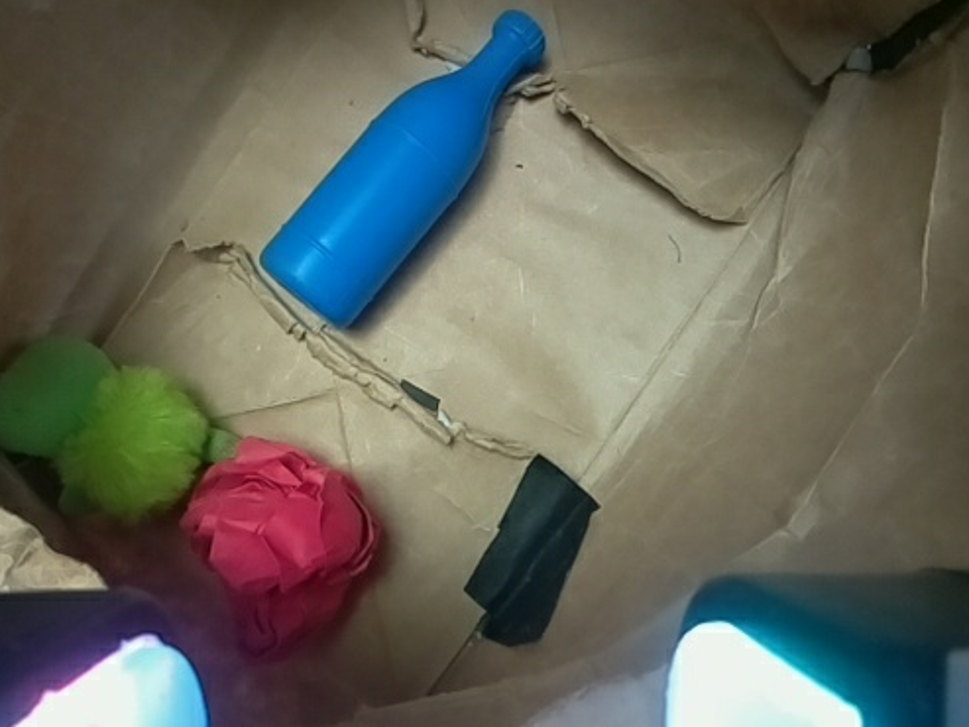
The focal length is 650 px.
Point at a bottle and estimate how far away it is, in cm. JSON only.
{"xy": [394, 171], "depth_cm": 18.4}
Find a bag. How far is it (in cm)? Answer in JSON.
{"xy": [918, 279], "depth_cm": 13.7}
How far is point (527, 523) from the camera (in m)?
0.201
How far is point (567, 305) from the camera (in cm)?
20.5
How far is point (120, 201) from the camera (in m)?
0.206
